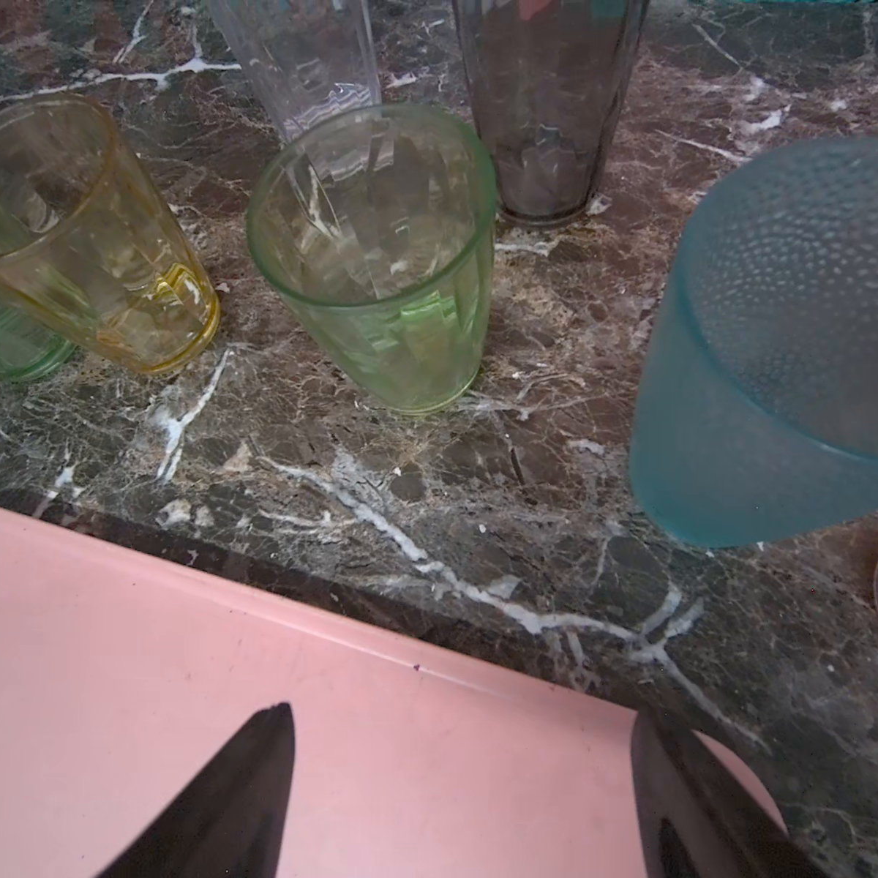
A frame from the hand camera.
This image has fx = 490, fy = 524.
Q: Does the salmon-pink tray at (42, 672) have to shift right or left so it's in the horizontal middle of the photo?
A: right
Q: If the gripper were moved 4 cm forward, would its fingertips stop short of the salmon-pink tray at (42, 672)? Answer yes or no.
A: yes
